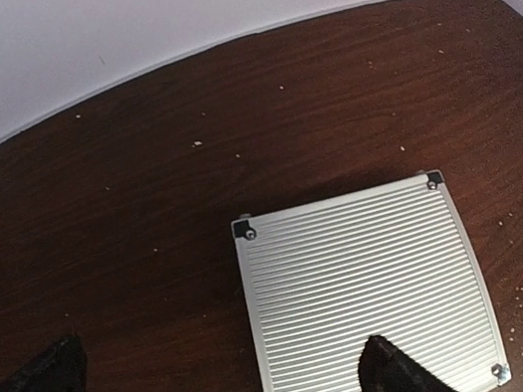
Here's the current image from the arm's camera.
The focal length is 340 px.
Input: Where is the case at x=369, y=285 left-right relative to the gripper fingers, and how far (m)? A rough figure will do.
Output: 0.12 m right
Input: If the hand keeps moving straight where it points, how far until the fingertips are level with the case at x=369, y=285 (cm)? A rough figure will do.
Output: about 12 cm
